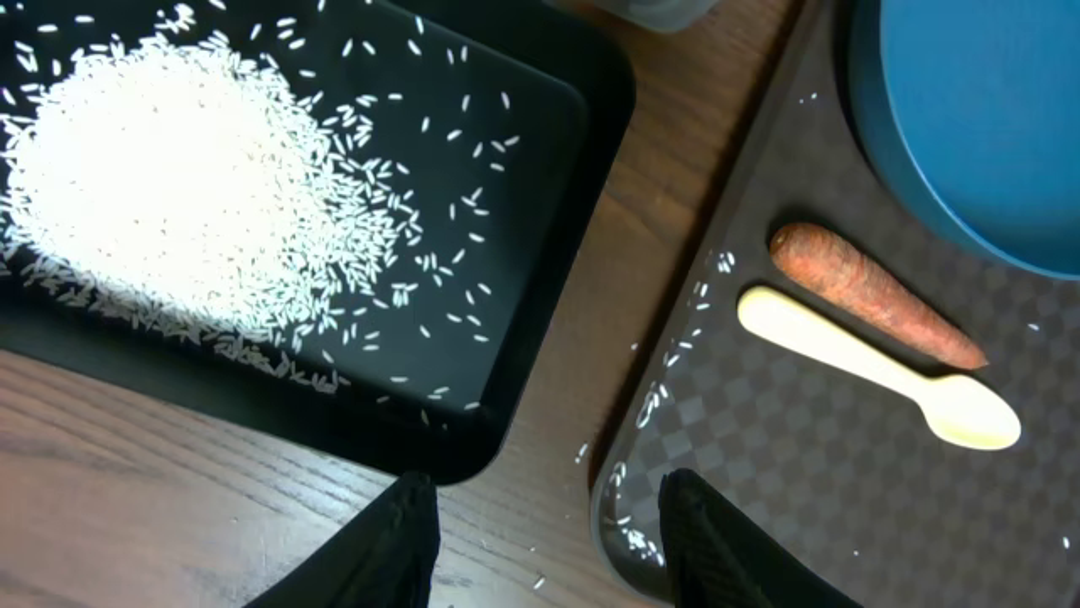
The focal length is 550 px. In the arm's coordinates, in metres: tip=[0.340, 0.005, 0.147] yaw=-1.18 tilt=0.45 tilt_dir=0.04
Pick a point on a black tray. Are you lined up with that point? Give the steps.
Black tray: at (542, 58)
Where the gripper would land: (487, 366)
Gap right in the picture ≈ 0.022 m
Gap up in the picture ≈ 0.135 m
Picture right, in the arm's axes = (cos(yaw), sin(yaw)) = (cos(-1.18), sin(-1.18)) = (0.381, -0.925)
Picture up, in the arm's axes = (-sin(yaw), cos(yaw)) = (0.925, 0.381)
Move = gap right · picture right + gap up · picture up = 0.022 · (0.381, -0.925) + 0.135 · (0.925, 0.381) = (0.133, 0.031) m
New position = tip + move = (0.340, 0.005) + (0.133, 0.031) = (0.473, 0.036) m
Length of the move = √(0.133² + 0.031²) = 0.137 m
Lined up (within 0.02 m)? 0.137 ≥ 0.02, so no
